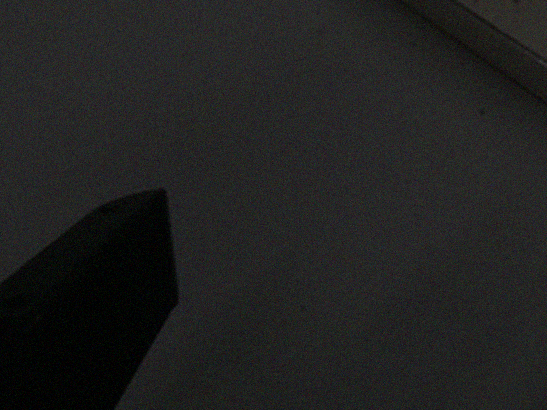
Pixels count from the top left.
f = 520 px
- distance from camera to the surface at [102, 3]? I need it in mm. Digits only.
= 183
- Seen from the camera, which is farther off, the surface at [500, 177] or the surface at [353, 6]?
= surface at [353, 6]
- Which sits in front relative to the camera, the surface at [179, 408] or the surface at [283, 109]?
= surface at [179, 408]
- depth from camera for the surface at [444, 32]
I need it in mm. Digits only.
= 163
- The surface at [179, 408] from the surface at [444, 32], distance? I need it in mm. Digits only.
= 133
